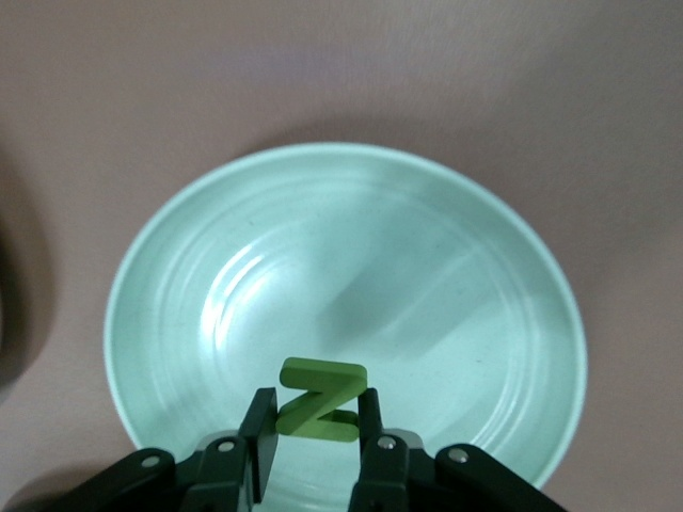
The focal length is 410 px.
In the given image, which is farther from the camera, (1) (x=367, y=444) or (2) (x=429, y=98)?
(2) (x=429, y=98)

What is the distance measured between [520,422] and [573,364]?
38 mm

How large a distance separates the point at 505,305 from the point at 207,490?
13.3cm

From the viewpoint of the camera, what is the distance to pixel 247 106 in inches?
6.29

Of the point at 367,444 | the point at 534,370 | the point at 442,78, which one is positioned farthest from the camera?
the point at 534,370

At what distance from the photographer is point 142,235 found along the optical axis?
6.61 inches

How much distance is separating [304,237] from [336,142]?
4.1cm

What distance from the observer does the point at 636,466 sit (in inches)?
7.82

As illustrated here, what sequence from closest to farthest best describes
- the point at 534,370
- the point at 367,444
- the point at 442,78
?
the point at 367,444
the point at 442,78
the point at 534,370

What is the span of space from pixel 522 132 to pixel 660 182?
0.06 meters

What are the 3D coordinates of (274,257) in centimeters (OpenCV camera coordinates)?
(-3.0, 0.0, 17.8)

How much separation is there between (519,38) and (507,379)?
140mm

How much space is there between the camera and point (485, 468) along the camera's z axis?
0.10 metres

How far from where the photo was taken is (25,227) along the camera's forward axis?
0.18 m

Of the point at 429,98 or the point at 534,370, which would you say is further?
the point at 534,370

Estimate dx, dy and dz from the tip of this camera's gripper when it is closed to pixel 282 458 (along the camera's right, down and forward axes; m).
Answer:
(-0.022, 0.045, 0.051)

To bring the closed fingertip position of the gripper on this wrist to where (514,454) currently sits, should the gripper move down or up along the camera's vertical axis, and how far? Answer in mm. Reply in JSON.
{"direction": "down", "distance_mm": 34}

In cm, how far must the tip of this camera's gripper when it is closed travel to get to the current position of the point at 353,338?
3.6

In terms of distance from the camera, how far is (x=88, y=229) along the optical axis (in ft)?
0.60

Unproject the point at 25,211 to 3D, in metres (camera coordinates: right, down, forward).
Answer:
(-0.142, -0.020, 0.182)

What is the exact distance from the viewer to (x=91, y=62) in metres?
0.16

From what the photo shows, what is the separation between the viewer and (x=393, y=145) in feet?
0.52

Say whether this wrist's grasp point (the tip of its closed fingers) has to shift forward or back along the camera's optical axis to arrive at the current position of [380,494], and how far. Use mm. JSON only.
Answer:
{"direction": "back", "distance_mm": 76}

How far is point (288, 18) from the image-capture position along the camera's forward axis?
0.486 ft

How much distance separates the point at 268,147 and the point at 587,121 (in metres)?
0.12

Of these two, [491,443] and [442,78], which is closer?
[442,78]

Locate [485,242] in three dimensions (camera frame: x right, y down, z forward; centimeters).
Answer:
(5.7, -0.6, 16.6)
